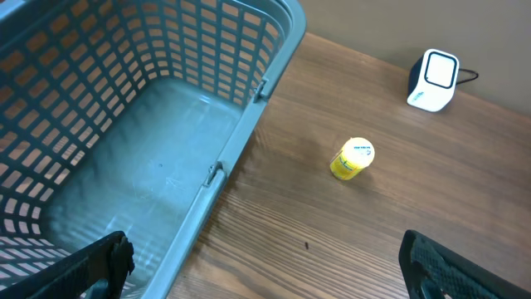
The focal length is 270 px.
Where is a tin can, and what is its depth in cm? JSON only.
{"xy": [353, 159], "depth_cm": 48.1}
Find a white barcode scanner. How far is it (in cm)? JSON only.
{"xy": [436, 69], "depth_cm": 63.5}
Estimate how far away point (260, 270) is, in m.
0.459
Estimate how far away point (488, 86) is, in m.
0.710
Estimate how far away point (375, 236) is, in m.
0.513
